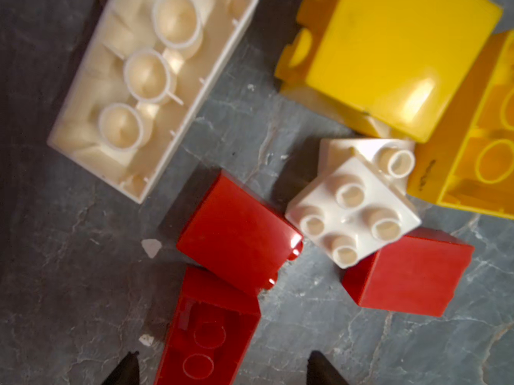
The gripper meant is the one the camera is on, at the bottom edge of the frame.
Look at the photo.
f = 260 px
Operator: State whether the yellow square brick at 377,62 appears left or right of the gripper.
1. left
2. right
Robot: 2. right
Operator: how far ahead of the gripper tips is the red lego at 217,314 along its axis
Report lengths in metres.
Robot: 0.017 metres
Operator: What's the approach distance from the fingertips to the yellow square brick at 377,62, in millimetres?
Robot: 14 millimetres
